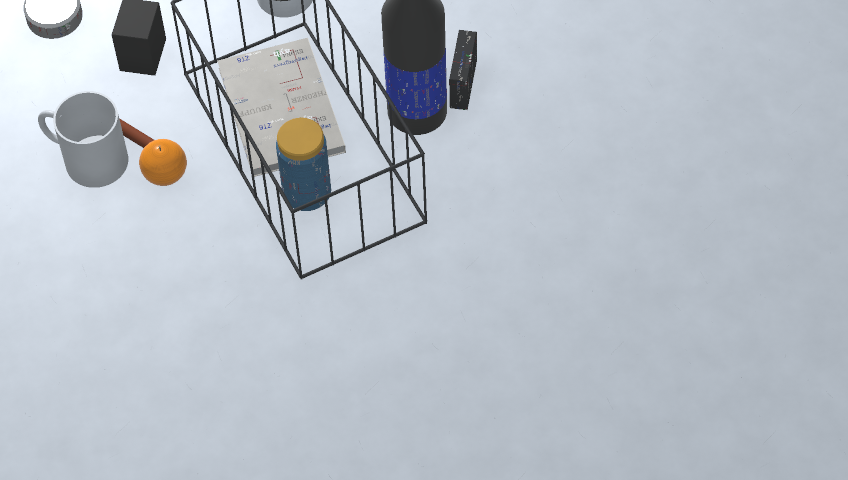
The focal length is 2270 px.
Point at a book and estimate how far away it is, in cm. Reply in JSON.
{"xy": [278, 97], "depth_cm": 332.1}
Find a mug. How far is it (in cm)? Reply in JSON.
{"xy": [88, 138], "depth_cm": 330.9}
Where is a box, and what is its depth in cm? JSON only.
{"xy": [463, 69], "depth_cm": 327.4}
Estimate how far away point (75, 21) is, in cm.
340.3
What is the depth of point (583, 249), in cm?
319.4
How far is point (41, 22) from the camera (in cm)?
338.5
